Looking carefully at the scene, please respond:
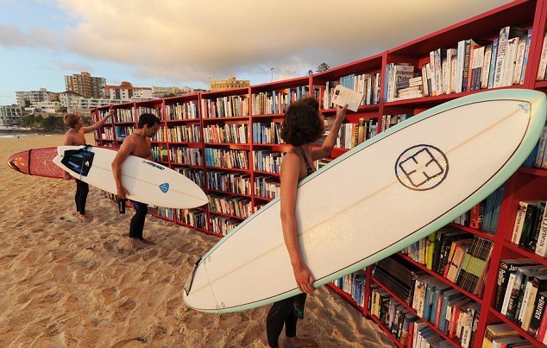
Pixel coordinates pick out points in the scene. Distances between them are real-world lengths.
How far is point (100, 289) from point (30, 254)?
1.22m

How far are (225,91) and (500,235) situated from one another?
2.93 m

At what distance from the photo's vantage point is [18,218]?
360cm

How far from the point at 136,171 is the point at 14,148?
52.5 ft

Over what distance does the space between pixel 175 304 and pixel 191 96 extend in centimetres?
259

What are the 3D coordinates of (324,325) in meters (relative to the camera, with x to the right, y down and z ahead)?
(0.38, 1.13, 1.80)

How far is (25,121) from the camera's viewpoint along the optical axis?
39.5 m

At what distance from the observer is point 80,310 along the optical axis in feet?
6.14

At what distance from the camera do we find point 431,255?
1419 mm

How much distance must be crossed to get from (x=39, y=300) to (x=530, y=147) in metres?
3.25

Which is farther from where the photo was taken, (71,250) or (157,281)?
(71,250)

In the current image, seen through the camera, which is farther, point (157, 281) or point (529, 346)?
point (157, 281)

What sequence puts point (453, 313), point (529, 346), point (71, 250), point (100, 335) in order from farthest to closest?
point (71, 250) > point (100, 335) > point (453, 313) > point (529, 346)

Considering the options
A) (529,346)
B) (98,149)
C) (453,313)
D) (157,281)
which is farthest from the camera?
(98,149)

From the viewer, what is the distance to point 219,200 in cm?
337

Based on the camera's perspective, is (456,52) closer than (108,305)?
Yes

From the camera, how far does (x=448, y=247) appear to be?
4.41 feet

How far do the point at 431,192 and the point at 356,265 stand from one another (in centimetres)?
52

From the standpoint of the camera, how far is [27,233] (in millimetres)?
3098

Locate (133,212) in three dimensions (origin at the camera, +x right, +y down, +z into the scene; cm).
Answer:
(-237, 66, 408)

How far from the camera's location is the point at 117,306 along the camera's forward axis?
1930 millimetres

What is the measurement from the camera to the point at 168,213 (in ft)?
12.9

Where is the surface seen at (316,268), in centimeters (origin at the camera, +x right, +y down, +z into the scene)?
(24, 52, 133)
